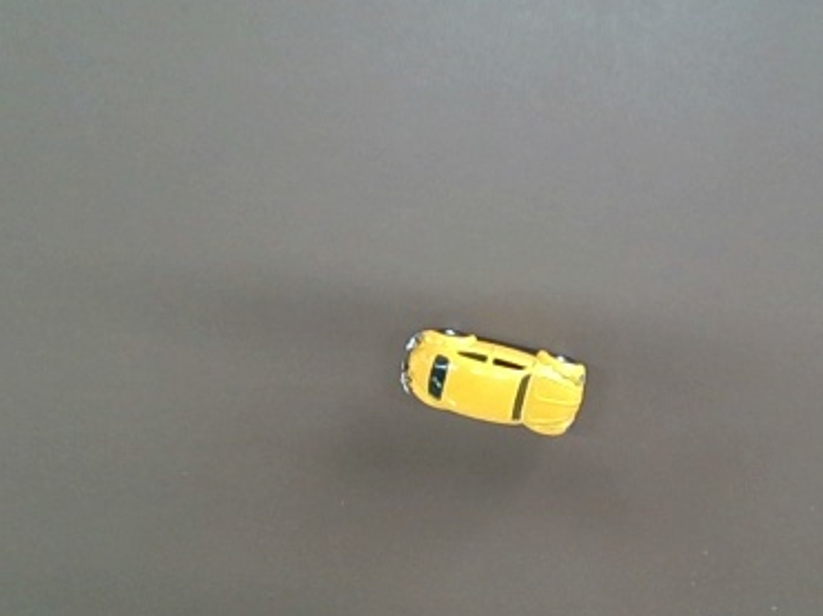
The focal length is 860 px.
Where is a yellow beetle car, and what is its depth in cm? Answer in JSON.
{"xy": [498, 382], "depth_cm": 49.6}
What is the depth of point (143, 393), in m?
0.54
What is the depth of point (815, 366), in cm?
52.6
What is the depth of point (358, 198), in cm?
51.2
